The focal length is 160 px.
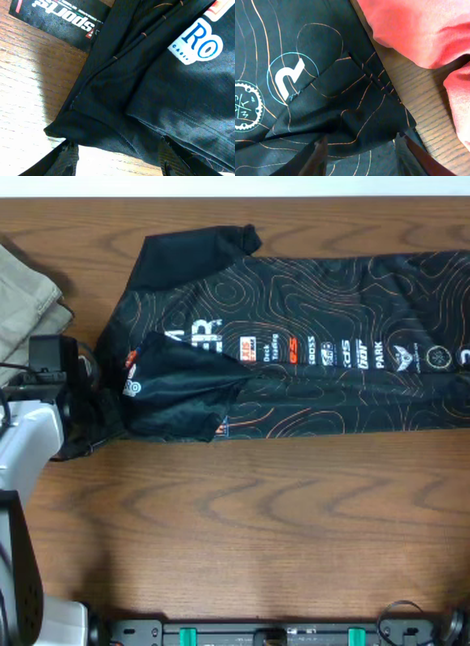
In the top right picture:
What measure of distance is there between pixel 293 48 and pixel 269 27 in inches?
1.07

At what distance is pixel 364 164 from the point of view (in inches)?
5.04

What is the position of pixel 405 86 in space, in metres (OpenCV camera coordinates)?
(0.042, -0.001, 0.124)

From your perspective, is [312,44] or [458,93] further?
[312,44]

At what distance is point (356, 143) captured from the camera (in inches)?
4.76

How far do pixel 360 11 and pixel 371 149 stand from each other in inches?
4.31

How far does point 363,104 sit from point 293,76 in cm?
6.2

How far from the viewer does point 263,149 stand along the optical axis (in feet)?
0.443

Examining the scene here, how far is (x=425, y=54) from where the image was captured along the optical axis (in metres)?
0.114

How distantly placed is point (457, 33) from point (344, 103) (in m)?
0.097

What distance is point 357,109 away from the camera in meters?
0.124

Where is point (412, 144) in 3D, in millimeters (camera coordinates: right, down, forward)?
(29, 28, 76)

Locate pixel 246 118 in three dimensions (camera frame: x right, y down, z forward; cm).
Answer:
(-9.0, 2.6, 13.8)

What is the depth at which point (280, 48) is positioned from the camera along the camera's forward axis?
0.133 meters

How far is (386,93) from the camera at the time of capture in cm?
12.3

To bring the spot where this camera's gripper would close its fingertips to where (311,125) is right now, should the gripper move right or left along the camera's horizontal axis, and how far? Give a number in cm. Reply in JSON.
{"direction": "left", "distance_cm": 3.7}

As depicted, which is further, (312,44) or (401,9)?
(312,44)

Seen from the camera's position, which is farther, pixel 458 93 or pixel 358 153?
pixel 358 153

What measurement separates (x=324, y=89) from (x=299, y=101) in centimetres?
2.3

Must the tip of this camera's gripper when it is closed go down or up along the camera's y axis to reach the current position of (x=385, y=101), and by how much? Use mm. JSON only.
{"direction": "up", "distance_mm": 24}

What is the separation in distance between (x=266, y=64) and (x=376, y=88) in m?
0.092

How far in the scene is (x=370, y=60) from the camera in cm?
12.5

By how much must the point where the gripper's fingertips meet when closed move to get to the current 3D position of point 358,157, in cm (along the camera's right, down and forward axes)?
(0.1, 2.1, 3.3)

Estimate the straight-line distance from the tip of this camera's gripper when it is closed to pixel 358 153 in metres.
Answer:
0.033

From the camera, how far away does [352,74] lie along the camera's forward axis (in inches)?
4.94
